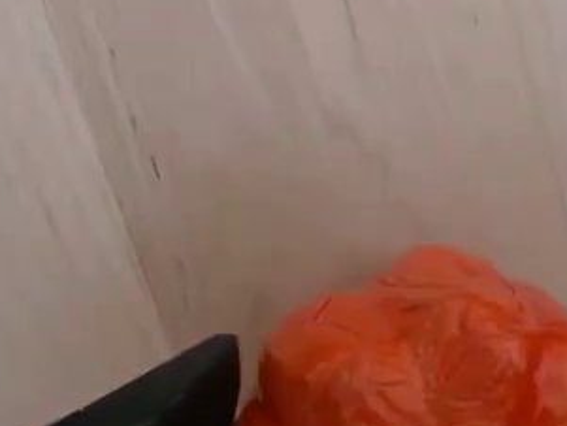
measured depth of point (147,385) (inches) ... 3.3
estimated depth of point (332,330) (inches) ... 3.5
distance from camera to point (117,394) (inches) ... 3.2
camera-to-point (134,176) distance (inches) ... 5.0
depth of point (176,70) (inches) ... 5.0
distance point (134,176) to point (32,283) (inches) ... 1.2
